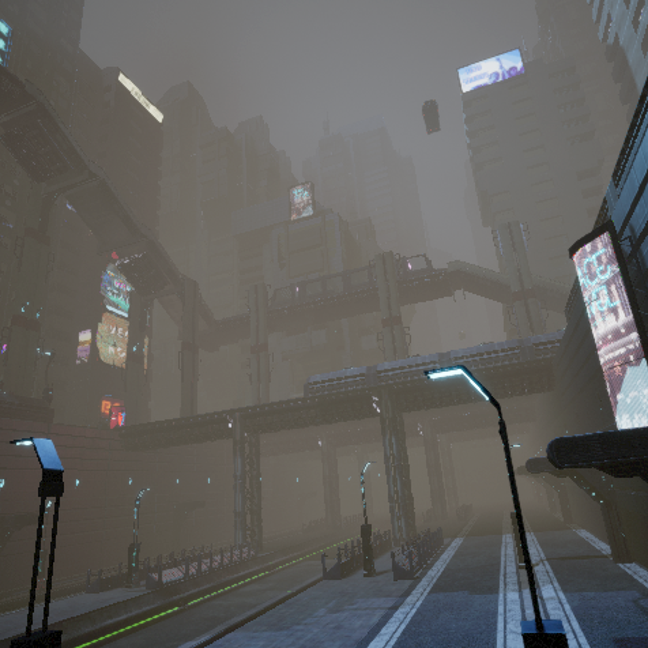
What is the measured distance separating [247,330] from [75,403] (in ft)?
70.8

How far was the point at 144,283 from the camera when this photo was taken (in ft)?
171

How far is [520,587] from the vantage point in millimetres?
15561

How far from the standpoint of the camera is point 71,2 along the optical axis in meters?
66.0

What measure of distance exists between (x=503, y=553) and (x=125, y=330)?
177 ft

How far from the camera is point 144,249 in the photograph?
170 feet

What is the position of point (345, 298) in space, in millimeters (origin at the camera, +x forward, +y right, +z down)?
(53230, 2829, -2855)

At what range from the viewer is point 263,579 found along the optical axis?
98.9 ft

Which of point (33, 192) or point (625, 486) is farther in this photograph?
point (33, 192)

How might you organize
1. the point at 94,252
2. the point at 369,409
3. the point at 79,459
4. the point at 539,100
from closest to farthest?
the point at 369,409, the point at 79,459, the point at 94,252, the point at 539,100

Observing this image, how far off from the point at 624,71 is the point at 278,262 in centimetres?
5149

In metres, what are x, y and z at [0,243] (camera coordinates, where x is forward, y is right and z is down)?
(50.08, -33.27, -8.09)

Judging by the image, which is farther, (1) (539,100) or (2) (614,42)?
(1) (539,100)

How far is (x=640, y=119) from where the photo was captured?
11290mm

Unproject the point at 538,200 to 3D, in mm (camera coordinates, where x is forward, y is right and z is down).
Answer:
(60847, 30733, -17368)

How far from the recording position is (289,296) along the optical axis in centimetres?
6703

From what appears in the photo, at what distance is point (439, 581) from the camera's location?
18.0 m

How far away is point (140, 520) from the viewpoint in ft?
141

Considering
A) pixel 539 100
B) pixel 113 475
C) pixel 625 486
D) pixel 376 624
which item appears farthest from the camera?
pixel 539 100

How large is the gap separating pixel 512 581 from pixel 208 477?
44.1 m

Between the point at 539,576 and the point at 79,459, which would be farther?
the point at 79,459

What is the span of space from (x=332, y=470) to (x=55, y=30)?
6623cm

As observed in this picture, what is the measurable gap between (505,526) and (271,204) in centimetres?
6539
